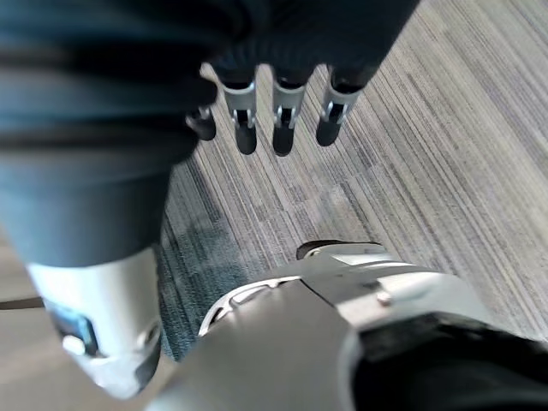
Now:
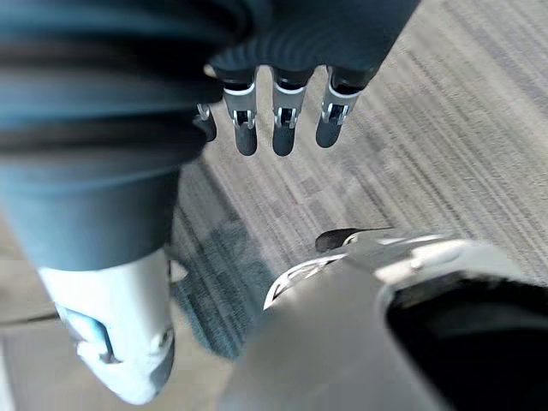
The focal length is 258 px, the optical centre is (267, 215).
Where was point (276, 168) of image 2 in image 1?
[266, 171]
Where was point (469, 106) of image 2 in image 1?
[459, 135]
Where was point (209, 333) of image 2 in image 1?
[172, 337]
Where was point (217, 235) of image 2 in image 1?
[196, 233]
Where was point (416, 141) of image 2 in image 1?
[406, 163]
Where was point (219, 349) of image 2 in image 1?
[182, 355]
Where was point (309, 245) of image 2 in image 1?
[290, 254]
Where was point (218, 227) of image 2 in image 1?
[198, 225]
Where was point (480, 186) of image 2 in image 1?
[462, 213]
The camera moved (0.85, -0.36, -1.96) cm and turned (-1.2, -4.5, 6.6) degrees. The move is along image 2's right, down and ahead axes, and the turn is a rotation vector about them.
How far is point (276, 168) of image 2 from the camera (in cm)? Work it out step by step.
Same point in image 1: (266, 171)
Lens distortion: small
With the camera's turn undone = (266, 171) rotated by (1.2, 4.5, -6.6) degrees = (281, 165)
Parallax in x = 281 − 276 = 5 px, too small to triangulate
Depth ≈ 60.9 cm
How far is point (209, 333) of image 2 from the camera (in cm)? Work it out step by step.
Same point in image 1: (172, 337)
Lens distortion: small
With the camera's turn undone = (172, 337) rotated by (1.2, 4.5, -6.6) degrees = (209, 336)
Parallax in y = 336 − 333 = 3 px, too small to triangulate
Depth ≈ 62.6 cm
